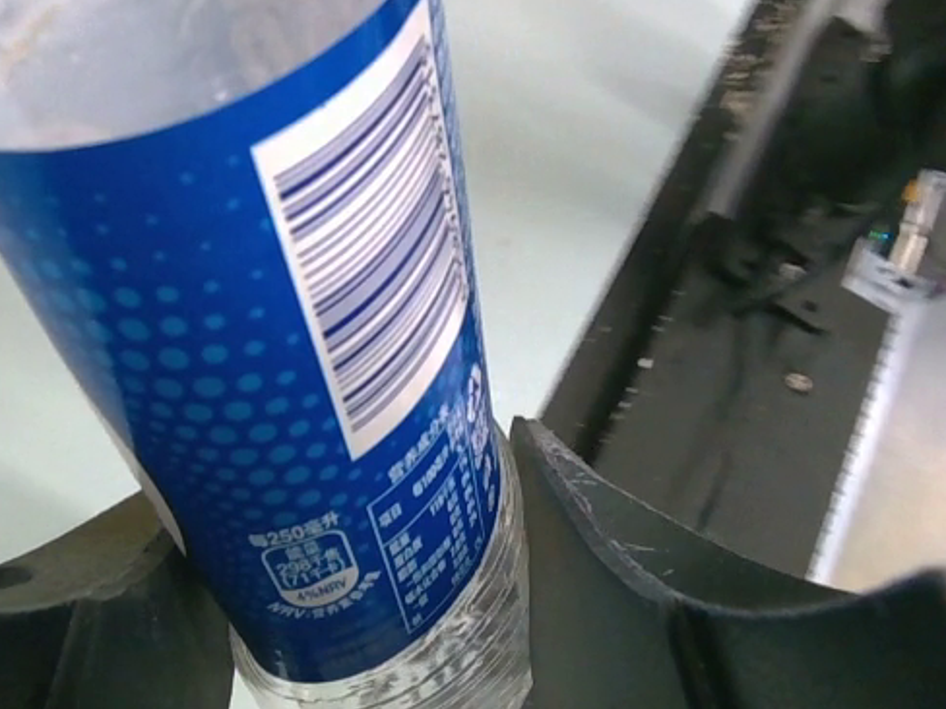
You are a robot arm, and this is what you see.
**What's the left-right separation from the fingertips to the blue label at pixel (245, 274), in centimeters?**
left 1.1 centimeters

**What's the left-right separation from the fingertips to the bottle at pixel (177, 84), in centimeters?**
left 1.4 centimeters

